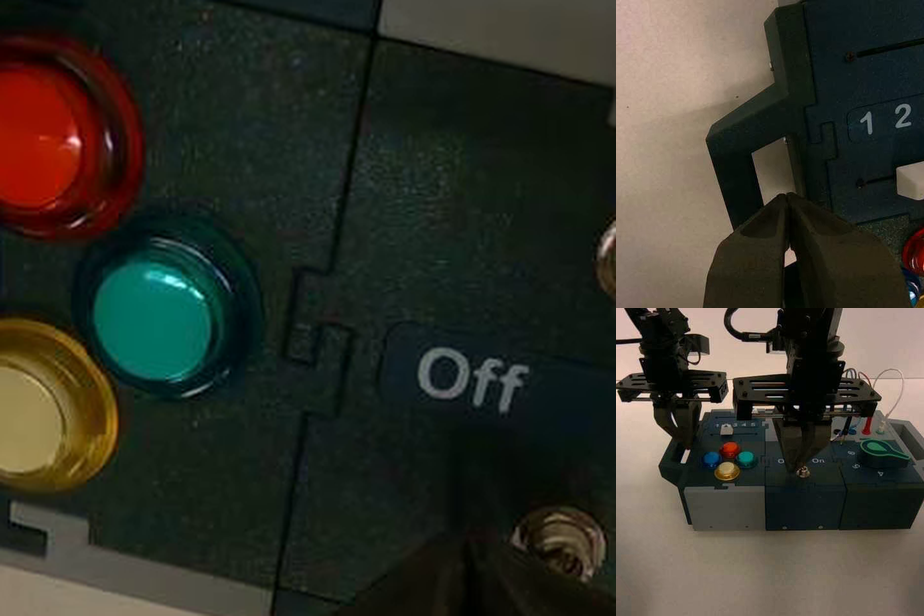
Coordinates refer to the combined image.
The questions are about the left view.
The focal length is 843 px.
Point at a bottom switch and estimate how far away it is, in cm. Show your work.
Location: (562, 535)
Opposite edges: (526, 515), (604, 562)
Apparent size = √((604 - 526)² + (562 - 515)²) = 91 px
Actual size ≈ 1.6 cm
Depth = focal length · actual size / apparent size = 843 · 1.6 / 91 = 14.8 cm
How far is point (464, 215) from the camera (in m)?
0.14
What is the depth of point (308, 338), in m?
0.14
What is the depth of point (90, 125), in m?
0.13
